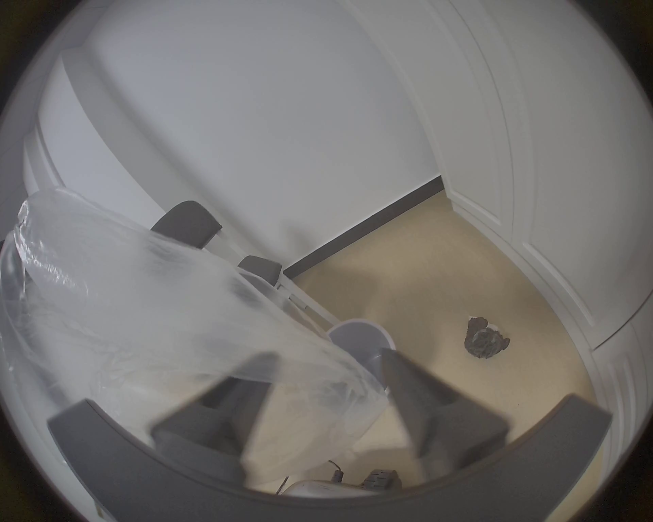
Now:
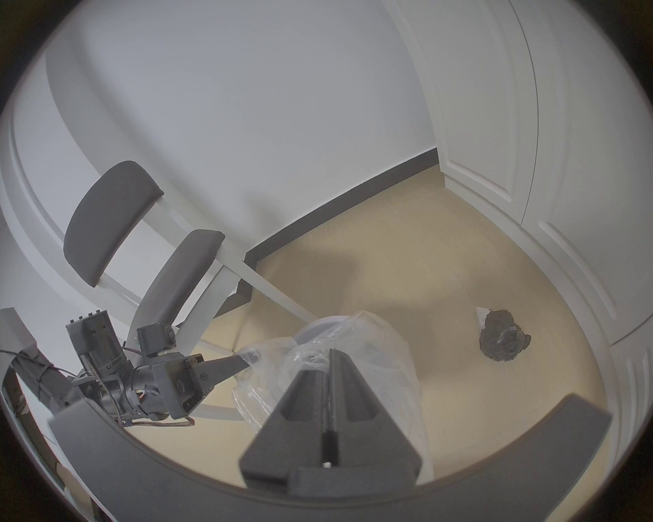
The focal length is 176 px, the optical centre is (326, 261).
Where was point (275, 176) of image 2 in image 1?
[308, 208]
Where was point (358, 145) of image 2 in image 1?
[375, 179]
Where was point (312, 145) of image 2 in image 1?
[337, 182]
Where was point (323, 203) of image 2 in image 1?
[349, 228]
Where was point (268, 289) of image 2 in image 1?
[309, 300]
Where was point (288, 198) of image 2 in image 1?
[319, 225]
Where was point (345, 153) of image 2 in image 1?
[364, 186]
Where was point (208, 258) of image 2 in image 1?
[273, 280]
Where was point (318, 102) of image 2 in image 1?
[339, 146]
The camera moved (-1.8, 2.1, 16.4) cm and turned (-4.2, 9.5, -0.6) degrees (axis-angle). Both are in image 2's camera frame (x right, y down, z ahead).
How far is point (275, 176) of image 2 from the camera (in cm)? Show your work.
Same point in image 1: (308, 208)
Lens distortion: too large to triangulate
Estimated depth ≈ 72.1 cm
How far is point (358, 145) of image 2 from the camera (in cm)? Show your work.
Same point in image 1: (375, 179)
Lens distortion: too large to triangulate
Estimated depth ≈ 67.7 cm
